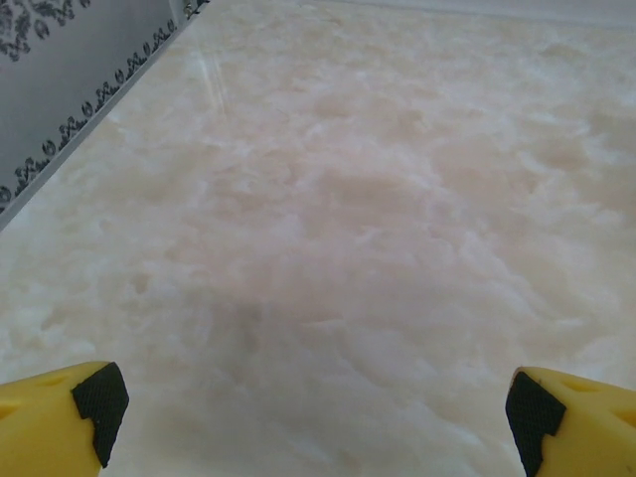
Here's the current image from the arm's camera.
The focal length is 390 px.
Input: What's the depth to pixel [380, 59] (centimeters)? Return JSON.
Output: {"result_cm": 35.7}
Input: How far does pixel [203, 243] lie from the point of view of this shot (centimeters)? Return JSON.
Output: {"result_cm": 24.1}
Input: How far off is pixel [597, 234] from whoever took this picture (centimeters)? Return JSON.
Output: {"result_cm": 23.6}
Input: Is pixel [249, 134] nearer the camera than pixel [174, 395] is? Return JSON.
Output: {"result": false}
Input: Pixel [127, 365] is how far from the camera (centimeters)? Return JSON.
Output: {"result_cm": 19.7}
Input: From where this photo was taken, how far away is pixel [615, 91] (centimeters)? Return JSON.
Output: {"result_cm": 32.0}
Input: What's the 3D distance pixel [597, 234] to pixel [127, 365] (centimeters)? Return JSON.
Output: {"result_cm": 27.9}
